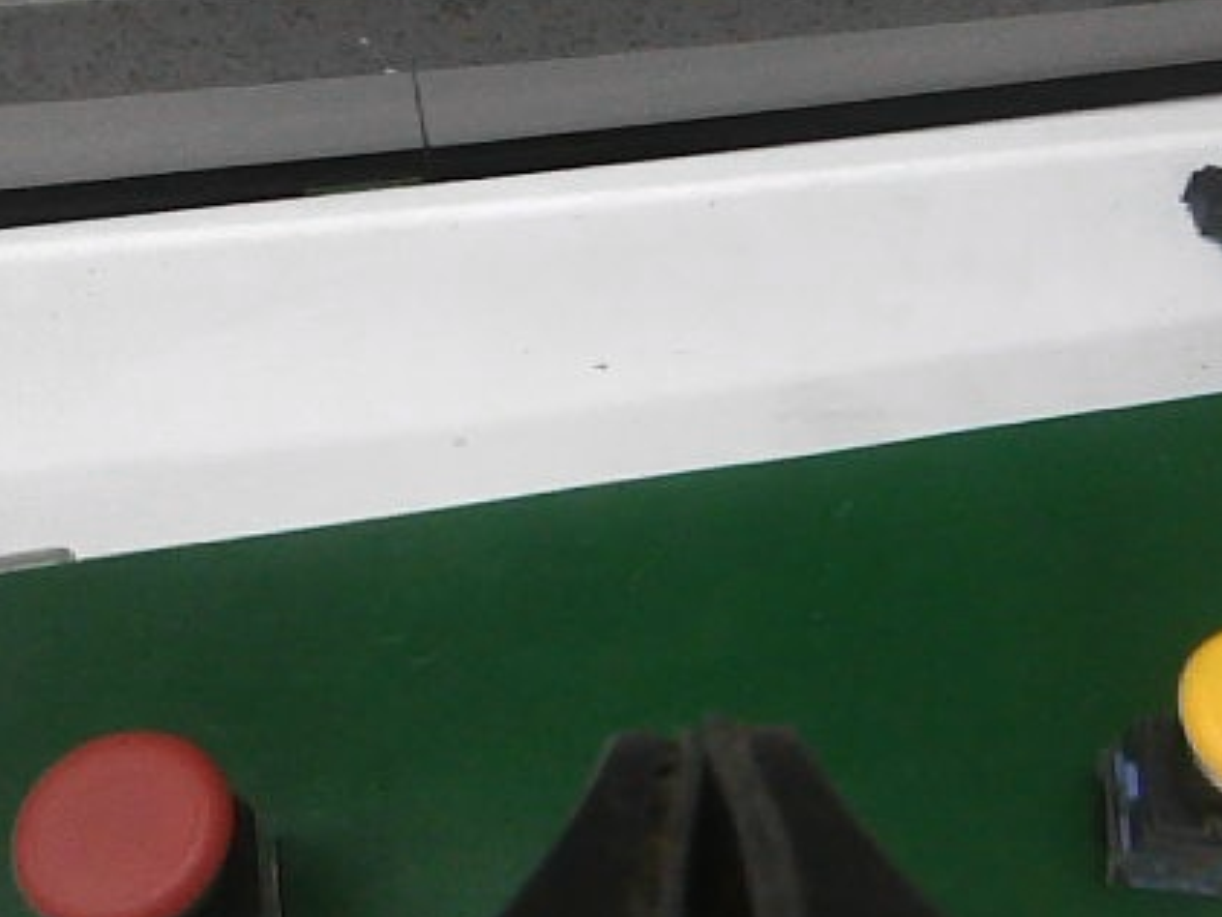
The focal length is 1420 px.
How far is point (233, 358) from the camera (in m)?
0.481
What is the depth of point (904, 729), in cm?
34.8
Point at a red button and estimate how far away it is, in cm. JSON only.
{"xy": [126, 825], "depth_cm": 26.2}
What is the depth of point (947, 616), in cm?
36.4
